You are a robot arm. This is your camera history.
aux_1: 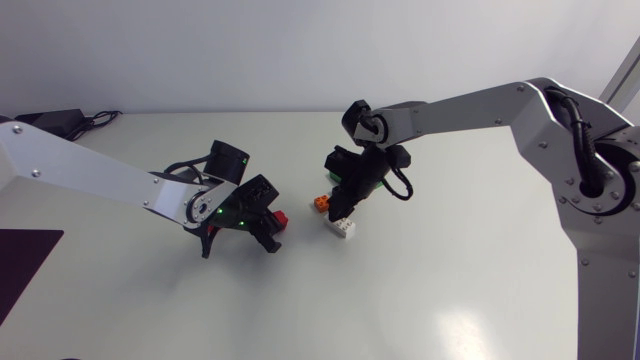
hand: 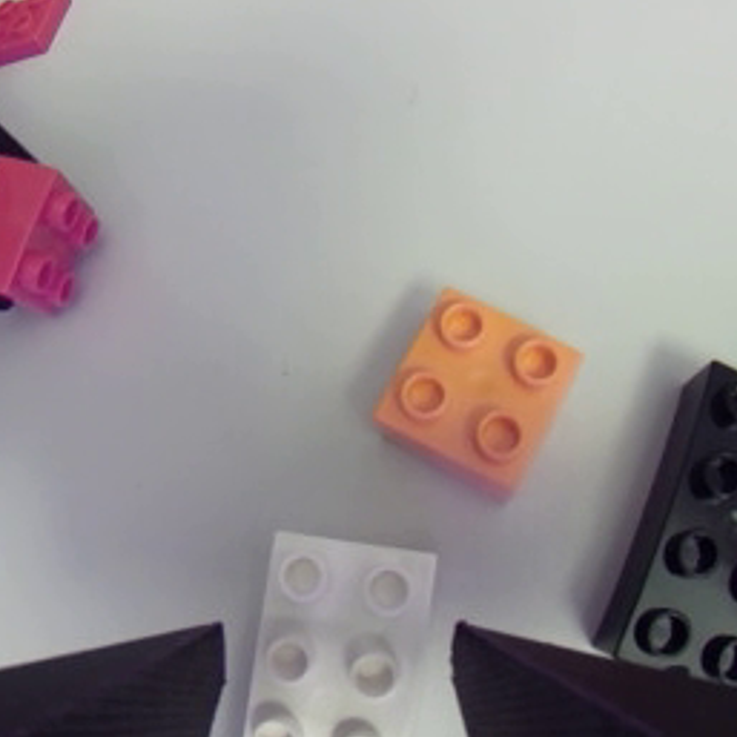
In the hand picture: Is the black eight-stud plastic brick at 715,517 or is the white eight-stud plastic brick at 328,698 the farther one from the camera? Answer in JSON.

{"value": "white eight-stud plastic brick"}

